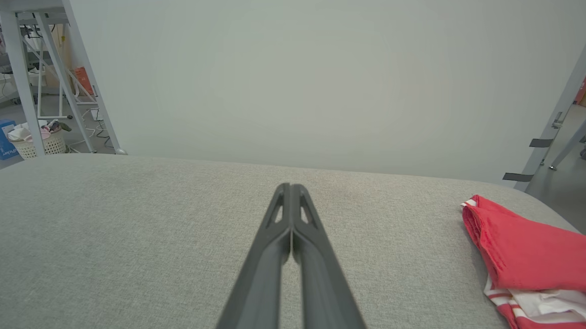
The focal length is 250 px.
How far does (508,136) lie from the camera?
0.571 metres

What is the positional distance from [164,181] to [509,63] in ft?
2.304

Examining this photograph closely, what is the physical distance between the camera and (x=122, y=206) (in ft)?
1.133

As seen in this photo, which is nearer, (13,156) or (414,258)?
(414,258)

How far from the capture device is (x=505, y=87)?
52.4 centimetres

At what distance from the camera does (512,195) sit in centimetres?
43.1

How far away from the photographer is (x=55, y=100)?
2.332 m

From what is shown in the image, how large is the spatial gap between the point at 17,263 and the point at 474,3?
31.99 inches

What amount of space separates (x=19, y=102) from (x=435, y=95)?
357.1cm

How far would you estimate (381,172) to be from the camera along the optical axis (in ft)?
2.204

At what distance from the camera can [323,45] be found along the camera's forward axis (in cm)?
55.2

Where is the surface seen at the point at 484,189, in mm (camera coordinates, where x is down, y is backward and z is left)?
(44, -442, -337)

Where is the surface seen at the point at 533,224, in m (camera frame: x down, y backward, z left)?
(0.074, -0.303, -0.294)

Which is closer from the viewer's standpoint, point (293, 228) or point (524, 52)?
point (293, 228)

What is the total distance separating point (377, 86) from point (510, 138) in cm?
32.8

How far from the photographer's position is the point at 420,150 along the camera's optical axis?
2.054 ft

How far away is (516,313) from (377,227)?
0.492 ft

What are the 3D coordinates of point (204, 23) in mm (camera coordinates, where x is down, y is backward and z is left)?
(-335, -575, 210)

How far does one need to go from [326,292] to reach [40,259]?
0.373 m

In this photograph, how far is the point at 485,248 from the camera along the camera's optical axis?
26.1cm

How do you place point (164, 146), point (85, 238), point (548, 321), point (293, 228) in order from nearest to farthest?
point (293, 228)
point (548, 321)
point (85, 238)
point (164, 146)

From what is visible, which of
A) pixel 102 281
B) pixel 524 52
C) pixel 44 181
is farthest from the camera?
pixel 524 52

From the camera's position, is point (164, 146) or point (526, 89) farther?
point (164, 146)
